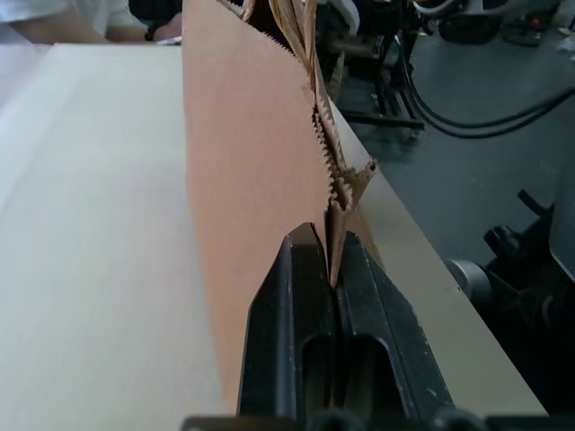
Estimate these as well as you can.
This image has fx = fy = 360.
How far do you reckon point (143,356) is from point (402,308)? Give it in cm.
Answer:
16.6
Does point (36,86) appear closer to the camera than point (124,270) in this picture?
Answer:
No.
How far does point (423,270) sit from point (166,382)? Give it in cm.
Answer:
17.5
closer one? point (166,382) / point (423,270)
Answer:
point (166,382)
